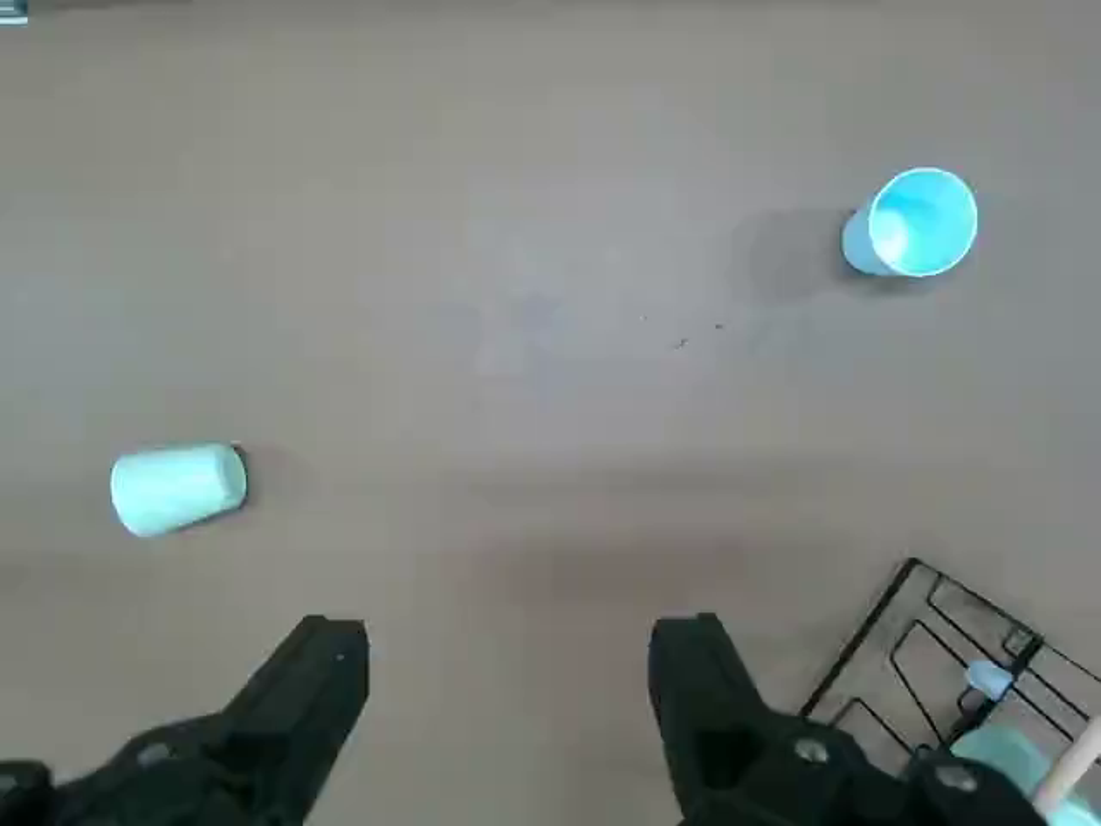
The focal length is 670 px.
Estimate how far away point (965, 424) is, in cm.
56.4
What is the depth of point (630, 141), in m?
0.562
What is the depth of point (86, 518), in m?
0.620
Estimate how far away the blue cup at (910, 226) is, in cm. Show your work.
Physical span ≈ 8.0 cm
Edges: (910, 171), (910, 276)
Span in the image = 276 − 171 = 105 px
Depth = focal length × physical span / span in the image = 670 × 8.0 / 105 = 51.0 cm
